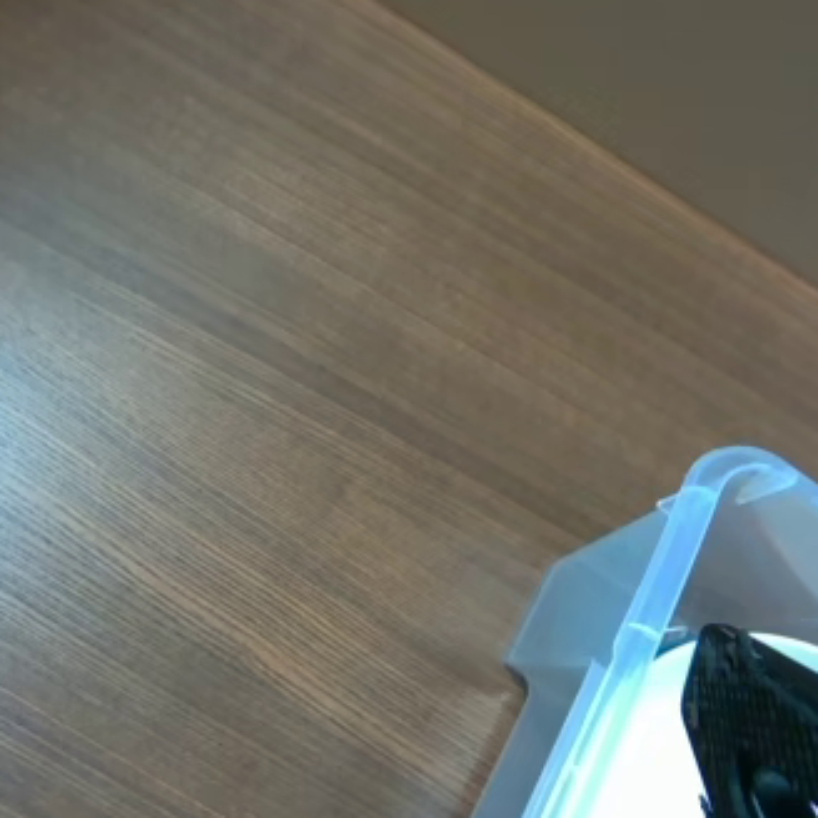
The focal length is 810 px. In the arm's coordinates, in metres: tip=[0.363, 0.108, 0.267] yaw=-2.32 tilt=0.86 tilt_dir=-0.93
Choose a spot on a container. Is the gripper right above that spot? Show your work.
Container: pixel (754, 554)
Where the gripper would land: (170, 691)
Error right in the picture: about 0.228 m
Error up in the picture: about 0.053 m
Picture right, in the arm's axes = (cos(yaw), sin(yaw)) = (cos(-2.32), sin(-2.32)) = (-0.681, -0.732)
Picture up, in the arm's axes = (-sin(yaw), cos(yaw)) = (0.732, -0.681)
Move = error right * picture right + error up * picture up = 0.228 * (-0.681, -0.732) + 0.053 * (0.732, -0.681) = (-0.116, -0.203) m
New position = tip + move = (0.363, 0.108) + (-0.116, -0.203) = (0.247, -0.095) m
Distance to move = sqrt((-0.116)^2 + (-0.203)^2) = 0.234 m
Lined up (within 0.02 m)? 0.234 >= 0.02, so no
